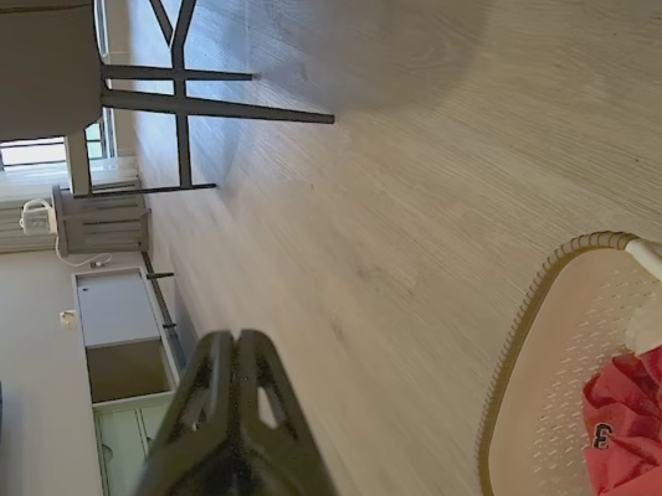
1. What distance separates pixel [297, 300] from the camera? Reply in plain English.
About 1.37 m.
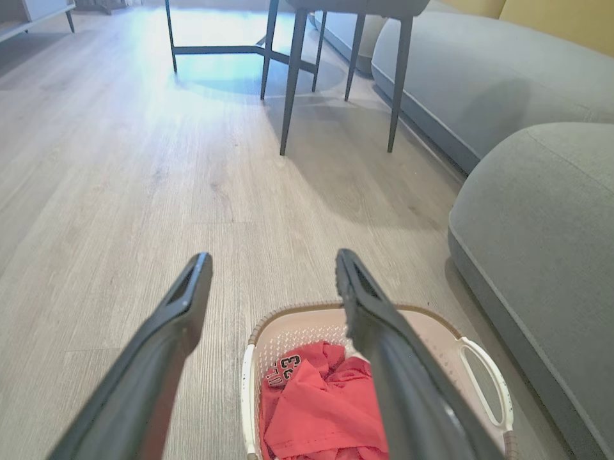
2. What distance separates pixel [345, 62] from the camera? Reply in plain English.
About 1.83 m.
